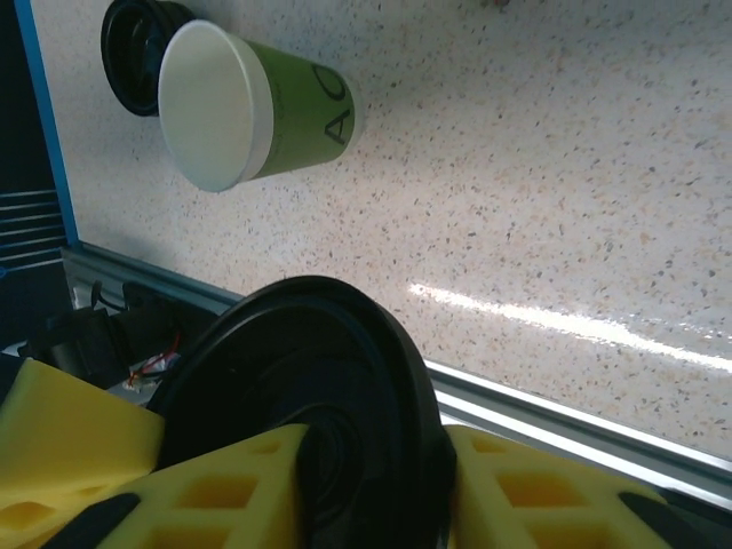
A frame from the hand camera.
<question>Would the lid need a longer hook than the takeout coffee cup to pull it in to the camera?</question>
<answer>no</answer>
<question>A helper must lay a rope straight from the camera to one object. Which requires the shortest rope, the lid or the takeout coffee cup?</question>
<answer>the lid</answer>
